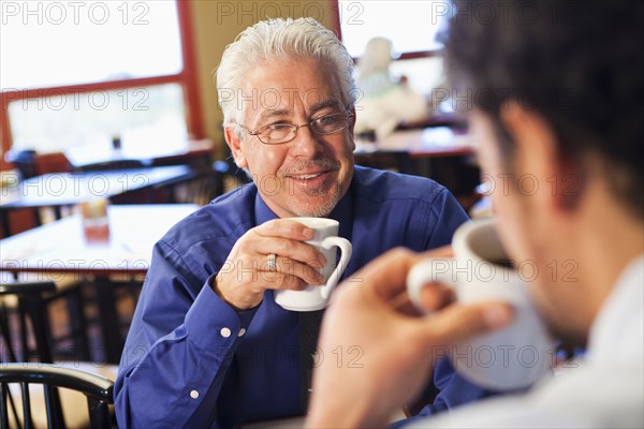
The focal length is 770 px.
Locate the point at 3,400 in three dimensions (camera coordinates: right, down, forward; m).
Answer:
(-0.62, 0.36, 1.49)

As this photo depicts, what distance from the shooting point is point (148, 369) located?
4.83 ft

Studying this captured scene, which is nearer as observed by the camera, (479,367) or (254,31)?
(479,367)

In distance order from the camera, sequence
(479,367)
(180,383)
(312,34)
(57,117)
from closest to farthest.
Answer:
(479,367) → (180,383) → (312,34) → (57,117)

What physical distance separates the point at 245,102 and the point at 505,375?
3.68 feet

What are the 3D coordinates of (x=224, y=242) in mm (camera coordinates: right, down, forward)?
(-210, 62, 1666)

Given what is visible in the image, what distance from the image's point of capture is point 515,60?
1.76 ft

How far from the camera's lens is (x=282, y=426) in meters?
1.48

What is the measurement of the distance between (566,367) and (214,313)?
23.9 inches

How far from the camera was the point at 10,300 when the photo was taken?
4016mm

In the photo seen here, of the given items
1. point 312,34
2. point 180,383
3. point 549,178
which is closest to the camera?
point 549,178

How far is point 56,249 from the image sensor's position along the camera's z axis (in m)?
2.93

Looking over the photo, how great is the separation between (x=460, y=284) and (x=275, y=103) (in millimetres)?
1053

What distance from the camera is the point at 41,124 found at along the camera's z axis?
747 cm

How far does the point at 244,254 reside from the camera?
1.35m

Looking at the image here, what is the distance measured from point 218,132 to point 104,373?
5378 mm

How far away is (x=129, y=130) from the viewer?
7750mm

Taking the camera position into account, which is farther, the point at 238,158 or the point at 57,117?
the point at 57,117

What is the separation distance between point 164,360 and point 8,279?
7.62 ft

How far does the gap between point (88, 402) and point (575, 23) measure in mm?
1235

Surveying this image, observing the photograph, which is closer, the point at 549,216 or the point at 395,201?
the point at 549,216

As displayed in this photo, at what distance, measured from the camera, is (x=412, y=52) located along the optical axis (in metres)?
7.45

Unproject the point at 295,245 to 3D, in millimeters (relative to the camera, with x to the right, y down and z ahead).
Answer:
(-44, 51, 1288)
